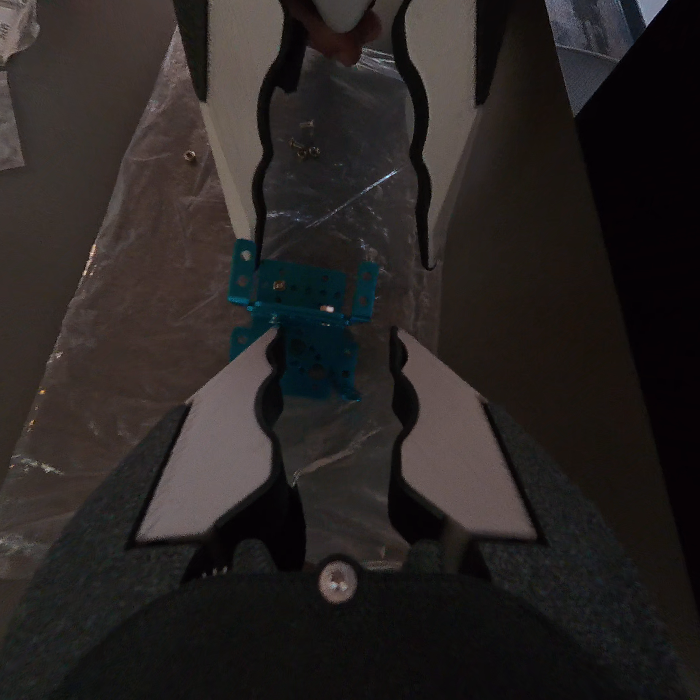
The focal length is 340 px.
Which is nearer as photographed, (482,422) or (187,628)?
(187,628)

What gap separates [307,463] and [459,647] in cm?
11.5

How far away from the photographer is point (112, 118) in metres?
0.184

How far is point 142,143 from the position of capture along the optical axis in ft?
0.599

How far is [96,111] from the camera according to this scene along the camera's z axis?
0.183 m

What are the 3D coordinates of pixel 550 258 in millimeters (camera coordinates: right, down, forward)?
(119, -54, 208)

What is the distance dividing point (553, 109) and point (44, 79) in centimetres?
30.8

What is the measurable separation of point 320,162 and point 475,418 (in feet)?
0.573

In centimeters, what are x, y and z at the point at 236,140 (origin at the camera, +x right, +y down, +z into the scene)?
(-4.3, -7.9, 13.1)

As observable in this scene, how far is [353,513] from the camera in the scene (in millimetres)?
151

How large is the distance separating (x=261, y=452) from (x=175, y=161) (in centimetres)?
18.0

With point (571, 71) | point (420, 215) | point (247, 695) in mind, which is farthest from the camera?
point (571, 71)

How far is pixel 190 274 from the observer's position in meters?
0.168

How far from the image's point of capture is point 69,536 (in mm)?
59

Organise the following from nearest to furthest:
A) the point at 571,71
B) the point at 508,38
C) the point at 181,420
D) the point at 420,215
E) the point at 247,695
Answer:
the point at 247,695, the point at 181,420, the point at 420,215, the point at 508,38, the point at 571,71

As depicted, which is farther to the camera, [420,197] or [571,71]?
[571,71]

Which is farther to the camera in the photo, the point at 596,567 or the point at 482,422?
the point at 482,422

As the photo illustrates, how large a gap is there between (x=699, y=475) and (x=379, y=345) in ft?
0.559

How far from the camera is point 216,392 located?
9.4 centimetres

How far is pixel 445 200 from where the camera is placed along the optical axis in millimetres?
147

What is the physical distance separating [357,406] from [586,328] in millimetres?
143

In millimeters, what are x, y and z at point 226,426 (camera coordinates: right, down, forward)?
(-31, 19, 83)

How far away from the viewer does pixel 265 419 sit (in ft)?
0.304
